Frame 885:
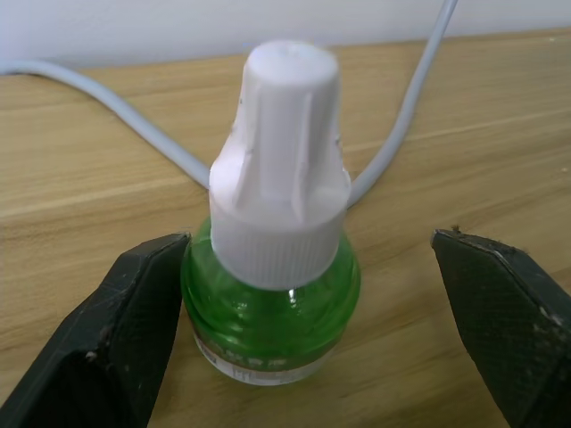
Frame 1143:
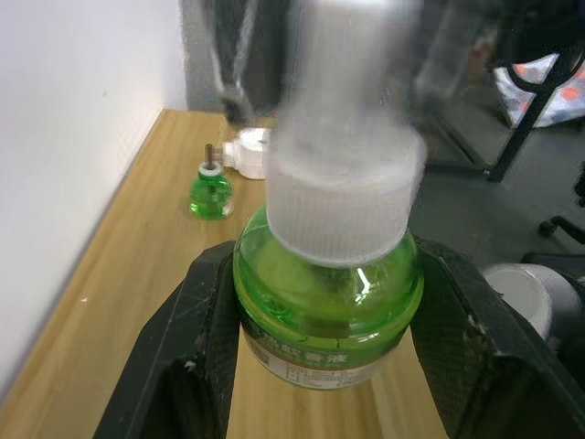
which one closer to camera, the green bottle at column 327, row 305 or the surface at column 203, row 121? green bottle at column 327, row 305
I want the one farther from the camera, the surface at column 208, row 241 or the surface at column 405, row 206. surface at column 208, row 241
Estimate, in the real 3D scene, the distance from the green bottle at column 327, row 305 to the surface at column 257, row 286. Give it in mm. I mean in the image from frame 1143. 14
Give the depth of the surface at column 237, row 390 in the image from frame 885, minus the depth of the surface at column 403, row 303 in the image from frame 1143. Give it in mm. 23
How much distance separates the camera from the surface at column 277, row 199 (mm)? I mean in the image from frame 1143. 60
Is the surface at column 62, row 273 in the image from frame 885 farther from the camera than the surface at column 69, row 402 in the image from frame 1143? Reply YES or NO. NO
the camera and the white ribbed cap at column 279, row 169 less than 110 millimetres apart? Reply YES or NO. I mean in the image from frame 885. YES
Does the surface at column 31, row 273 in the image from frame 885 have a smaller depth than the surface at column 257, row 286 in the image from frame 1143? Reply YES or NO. NO
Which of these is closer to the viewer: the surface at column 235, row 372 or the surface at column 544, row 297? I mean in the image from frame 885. surface at column 544, row 297
